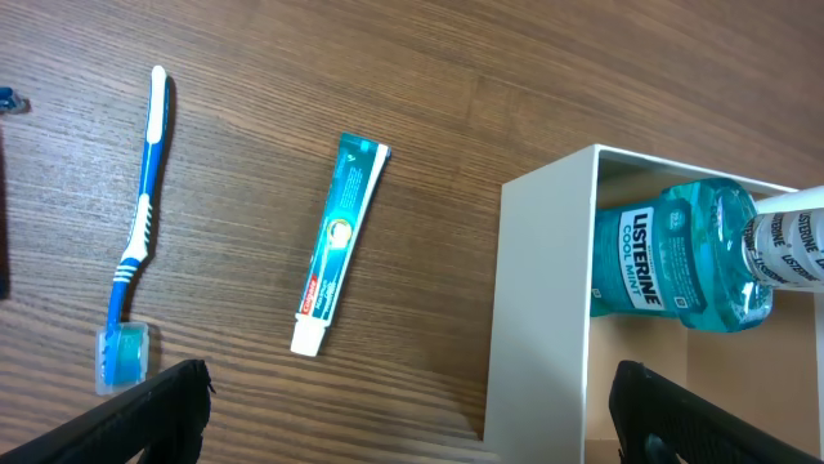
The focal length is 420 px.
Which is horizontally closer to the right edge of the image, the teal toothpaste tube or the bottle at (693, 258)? The bottle
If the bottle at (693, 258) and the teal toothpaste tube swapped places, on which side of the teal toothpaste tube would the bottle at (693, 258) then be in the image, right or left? Left
